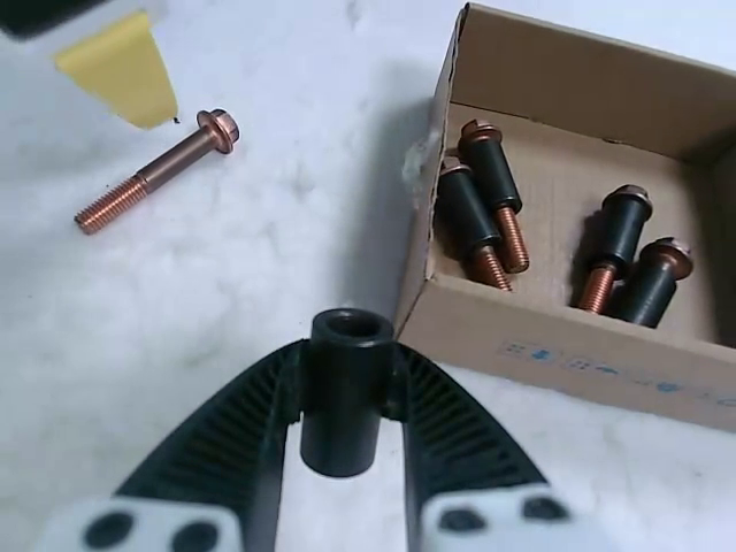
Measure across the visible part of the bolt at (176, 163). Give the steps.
Physical size ≈ 7.0 cm
Opposite edges: (94, 232), (232, 118)
Size in the image = √((232 - 94)² + (232 - 118)²) = 179 px
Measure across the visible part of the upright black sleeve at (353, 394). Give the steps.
Physical size ≈ 4.1 cm
Opposite edges: (353, 308), (353, 476)
Size in the image = 476 - 308 = 168 px
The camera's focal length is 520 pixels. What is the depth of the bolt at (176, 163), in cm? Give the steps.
Depth = focal length · physical size / size in the image = 520 · 7.0 / 179 = 20.3 cm
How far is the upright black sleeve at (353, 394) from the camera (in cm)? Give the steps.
Depth = focal length · physical size / size in the image = 520 · 4.1 / 168 = 12.7 cm
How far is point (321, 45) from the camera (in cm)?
26.5
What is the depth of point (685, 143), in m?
0.257
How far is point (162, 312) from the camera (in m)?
0.184
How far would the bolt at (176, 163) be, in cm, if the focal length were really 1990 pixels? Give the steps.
Depth = focal length · physical size / size in the image = 1990 · 7.0 / 179 = 77.8 cm
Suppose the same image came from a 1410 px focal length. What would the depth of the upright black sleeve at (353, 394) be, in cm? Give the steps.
Depth = focal length · physical size / size in the image = 1410 · 4.1 / 168 = 34.4 cm
